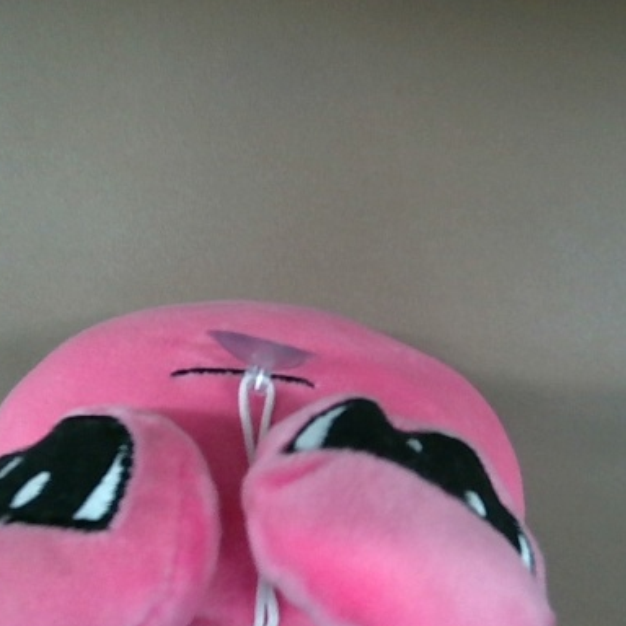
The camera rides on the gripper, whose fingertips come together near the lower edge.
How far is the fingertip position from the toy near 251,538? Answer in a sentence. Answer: The gap is 5.6 cm.
